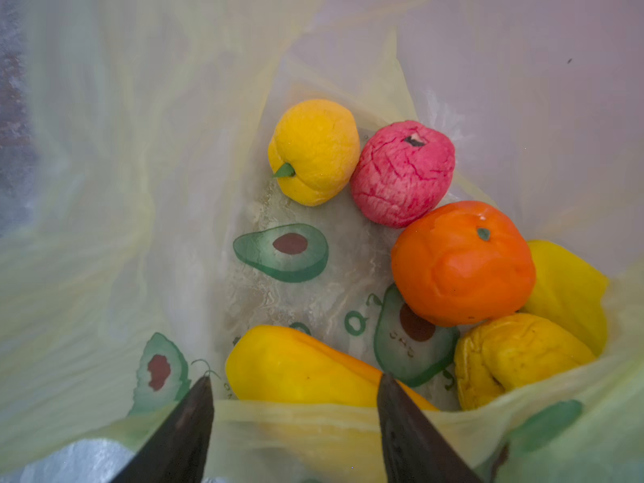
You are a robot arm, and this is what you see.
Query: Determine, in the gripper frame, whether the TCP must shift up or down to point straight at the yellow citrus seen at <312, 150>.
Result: It's up in the gripper's frame.
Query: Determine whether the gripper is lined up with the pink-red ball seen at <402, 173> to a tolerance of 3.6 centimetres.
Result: no
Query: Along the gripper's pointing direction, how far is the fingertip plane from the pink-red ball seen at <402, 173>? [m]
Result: Close to 0.110 metres.
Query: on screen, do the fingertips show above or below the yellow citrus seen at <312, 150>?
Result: In the photo, the fingertips are below the yellow citrus seen at <312, 150>.
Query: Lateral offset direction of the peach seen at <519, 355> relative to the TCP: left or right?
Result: For the peach seen at <519, 355>, it's right.
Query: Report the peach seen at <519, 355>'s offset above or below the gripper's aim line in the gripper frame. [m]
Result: Move 0.027 metres down.
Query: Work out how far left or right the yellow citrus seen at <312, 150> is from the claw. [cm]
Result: Best guess: 1.4 centimetres to the right.
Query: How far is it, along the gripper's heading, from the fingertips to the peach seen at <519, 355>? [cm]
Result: Still 3.5 centimetres.
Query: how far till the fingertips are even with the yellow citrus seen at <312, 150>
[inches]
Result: Roughly 4.5 inches ahead of the tips.
